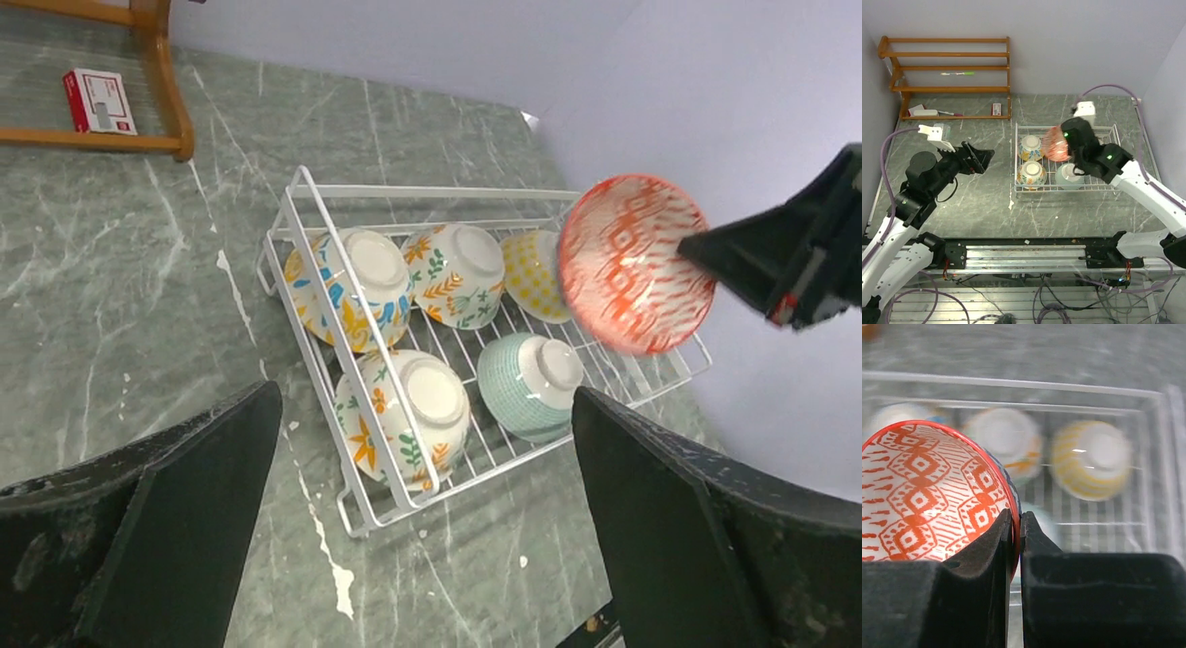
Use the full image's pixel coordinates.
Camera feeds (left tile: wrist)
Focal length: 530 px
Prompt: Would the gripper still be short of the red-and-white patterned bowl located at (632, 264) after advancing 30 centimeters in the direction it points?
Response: no

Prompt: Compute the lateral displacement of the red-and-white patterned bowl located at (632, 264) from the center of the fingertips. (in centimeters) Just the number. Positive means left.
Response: -13.1

